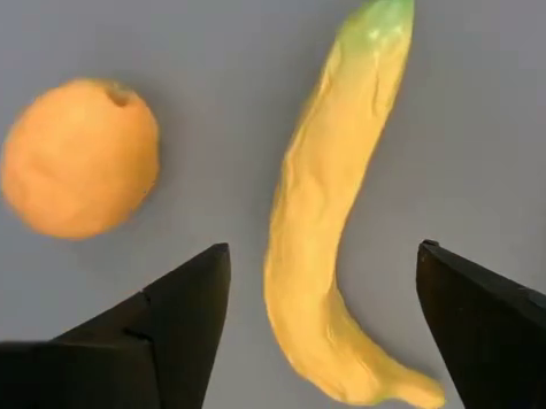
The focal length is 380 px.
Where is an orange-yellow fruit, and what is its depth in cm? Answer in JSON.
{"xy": [79, 167], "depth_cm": 14.4}
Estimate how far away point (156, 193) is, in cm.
19.3
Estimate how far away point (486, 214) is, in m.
0.15
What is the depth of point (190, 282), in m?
0.08
